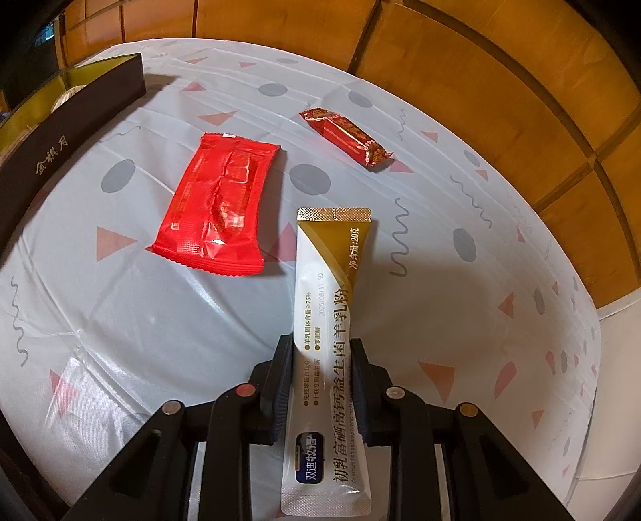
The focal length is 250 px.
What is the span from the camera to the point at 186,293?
11.4cm

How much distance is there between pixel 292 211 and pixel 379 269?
0.065 metres

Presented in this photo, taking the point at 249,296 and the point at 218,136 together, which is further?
the point at 218,136

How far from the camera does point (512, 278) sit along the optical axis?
0.191 metres

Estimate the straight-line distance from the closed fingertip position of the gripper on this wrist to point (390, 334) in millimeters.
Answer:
42

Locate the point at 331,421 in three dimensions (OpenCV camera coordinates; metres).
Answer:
(0.005, 0.058, 0.089)

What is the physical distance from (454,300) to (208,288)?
0.160 metres

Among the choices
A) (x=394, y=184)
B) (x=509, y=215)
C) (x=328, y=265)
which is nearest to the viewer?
(x=328, y=265)

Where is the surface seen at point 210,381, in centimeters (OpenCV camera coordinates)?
(-5.2, 4.8, 10.3)

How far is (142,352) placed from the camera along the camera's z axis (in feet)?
0.318

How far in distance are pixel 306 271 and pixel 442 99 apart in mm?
347

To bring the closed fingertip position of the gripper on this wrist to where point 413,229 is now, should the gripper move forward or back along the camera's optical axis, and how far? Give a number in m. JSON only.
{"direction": "forward", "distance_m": 0.042}

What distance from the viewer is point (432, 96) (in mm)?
258

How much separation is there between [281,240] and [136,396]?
11.8 centimetres

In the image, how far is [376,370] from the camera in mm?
92

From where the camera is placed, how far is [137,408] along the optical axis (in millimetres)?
85

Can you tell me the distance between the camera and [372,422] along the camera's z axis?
0.218 ft

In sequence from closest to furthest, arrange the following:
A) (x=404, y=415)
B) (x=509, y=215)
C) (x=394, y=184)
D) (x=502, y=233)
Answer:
(x=404, y=415) → (x=394, y=184) → (x=502, y=233) → (x=509, y=215)

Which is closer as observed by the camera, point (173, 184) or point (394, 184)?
point (173, 184)

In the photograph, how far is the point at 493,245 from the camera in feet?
0.649

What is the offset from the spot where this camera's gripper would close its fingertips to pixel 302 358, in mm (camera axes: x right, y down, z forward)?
(-8, -2, -25)

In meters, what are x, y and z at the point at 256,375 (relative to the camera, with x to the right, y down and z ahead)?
(-0.024, 0.037, 0.088)

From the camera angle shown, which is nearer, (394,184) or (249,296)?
(249,296)

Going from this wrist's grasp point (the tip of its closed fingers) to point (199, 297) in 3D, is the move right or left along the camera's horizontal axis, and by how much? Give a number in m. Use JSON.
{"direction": "left", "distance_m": 0.062}

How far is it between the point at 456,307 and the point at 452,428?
11.5cm

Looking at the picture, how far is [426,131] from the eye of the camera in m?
0.242

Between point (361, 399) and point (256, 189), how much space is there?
0.397 ft
